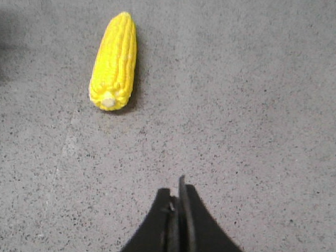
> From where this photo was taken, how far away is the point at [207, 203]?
roughly 11.8 inches
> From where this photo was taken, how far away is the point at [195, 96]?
roughly 15.3 inches
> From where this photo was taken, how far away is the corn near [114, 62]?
roughly 13.9 inches
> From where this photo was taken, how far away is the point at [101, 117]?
roughly 14.4 inches
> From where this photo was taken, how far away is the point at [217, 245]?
roughly 2.9 inches
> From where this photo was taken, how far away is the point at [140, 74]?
roughly 16.2 inches
